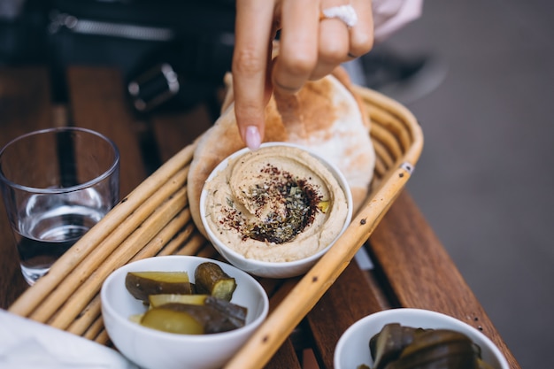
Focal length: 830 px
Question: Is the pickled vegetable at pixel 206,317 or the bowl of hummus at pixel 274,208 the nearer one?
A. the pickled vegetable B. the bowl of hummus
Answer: A

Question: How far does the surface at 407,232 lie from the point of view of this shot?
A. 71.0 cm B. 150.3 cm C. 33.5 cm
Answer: A

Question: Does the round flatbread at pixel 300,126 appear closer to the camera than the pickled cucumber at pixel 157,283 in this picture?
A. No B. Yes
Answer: A

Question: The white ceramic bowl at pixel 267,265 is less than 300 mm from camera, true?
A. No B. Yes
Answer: A

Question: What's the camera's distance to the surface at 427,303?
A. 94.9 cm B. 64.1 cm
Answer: B

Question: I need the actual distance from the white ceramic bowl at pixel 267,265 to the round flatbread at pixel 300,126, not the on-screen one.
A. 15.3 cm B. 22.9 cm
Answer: A

